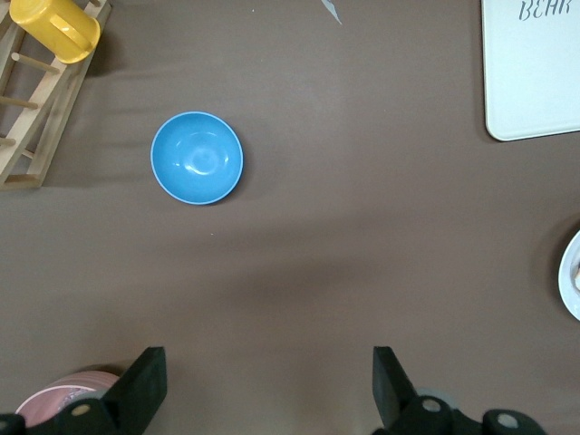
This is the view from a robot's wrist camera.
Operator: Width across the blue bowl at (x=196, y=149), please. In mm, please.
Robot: 135
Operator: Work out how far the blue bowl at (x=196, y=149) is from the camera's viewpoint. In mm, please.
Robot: 550
